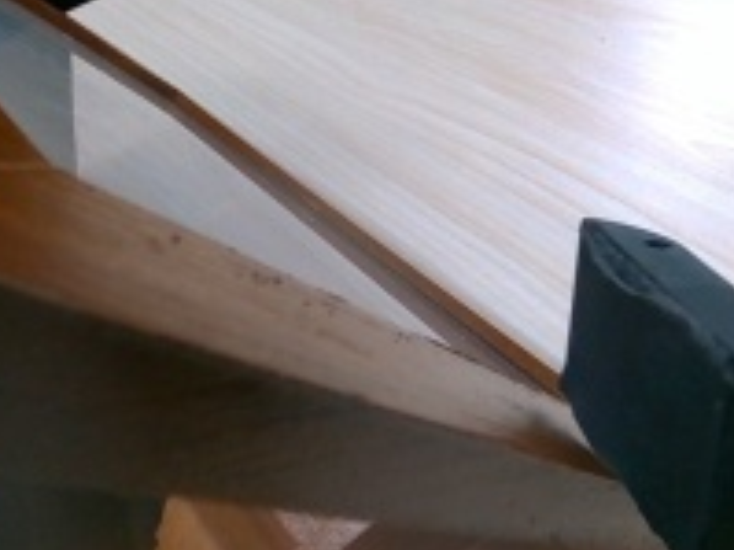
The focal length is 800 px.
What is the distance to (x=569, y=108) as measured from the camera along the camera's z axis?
1.262ft

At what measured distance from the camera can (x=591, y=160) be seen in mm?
356

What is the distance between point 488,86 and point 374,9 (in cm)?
12.0

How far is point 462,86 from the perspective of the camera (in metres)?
0.412

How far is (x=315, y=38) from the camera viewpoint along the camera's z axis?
0.473m

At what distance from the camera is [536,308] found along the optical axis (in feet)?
0.988

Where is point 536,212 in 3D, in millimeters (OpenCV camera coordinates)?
(70, -26, 337)

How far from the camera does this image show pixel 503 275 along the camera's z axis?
315 mm

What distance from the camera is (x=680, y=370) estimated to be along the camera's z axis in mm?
76

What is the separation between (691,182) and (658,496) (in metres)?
0.281

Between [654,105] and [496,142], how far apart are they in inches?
2.98

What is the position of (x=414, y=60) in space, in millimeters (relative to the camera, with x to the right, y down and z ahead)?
(26, -118, 437)

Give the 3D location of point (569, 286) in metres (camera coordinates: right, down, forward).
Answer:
(0.075, 0.004, 0.306)

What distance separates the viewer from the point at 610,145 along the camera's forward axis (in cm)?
36.1

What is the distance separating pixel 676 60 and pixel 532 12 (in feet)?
0.296

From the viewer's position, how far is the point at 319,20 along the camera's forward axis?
1.609ft
